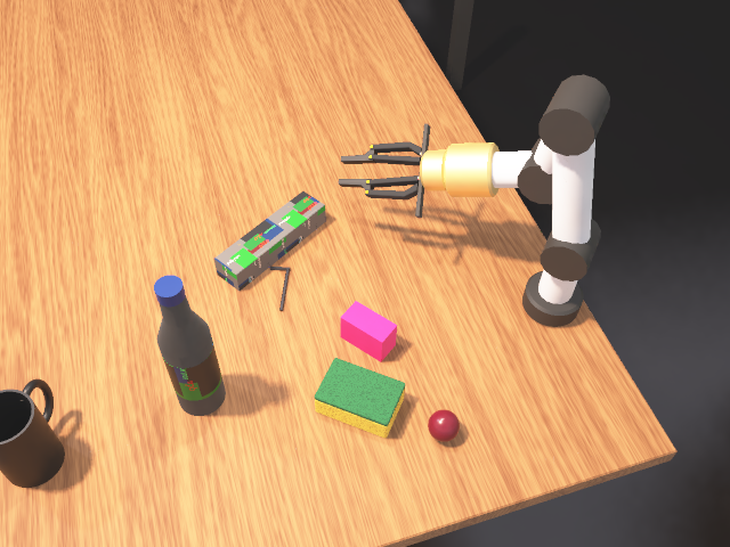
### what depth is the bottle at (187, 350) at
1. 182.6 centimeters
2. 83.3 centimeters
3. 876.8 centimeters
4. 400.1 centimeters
2

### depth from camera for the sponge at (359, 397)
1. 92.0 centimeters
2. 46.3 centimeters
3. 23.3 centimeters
1

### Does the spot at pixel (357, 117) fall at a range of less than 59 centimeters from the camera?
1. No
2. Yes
1

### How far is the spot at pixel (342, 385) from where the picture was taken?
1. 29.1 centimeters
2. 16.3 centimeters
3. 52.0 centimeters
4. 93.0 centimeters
4

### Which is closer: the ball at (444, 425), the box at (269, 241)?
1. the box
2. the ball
2

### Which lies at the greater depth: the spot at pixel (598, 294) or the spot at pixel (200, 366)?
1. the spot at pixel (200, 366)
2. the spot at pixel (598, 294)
2

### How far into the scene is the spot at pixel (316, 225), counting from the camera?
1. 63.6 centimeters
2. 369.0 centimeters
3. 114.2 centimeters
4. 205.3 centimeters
3

